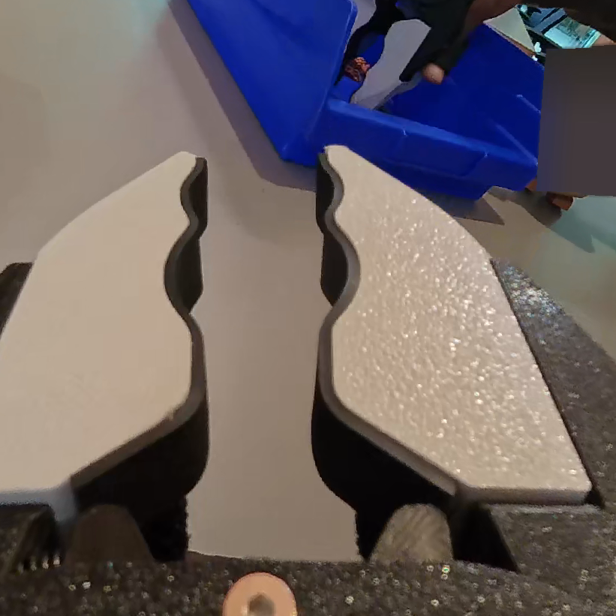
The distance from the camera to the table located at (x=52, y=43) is 12.5 in.
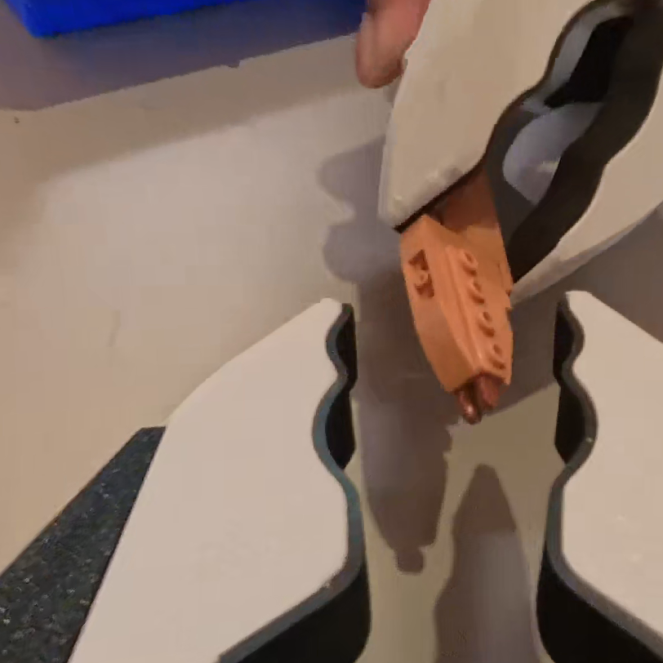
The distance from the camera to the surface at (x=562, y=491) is 3.0 in.
